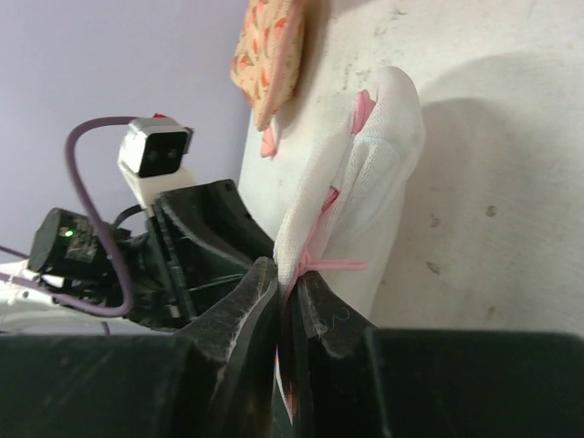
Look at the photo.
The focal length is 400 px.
The range from the camera to the surface at (309,78) is 0.432 m.
The range from the camera to the surface at (376,308) is 0.246 m.
The range from the camera to the surface at (147,54) is 0.702 m.
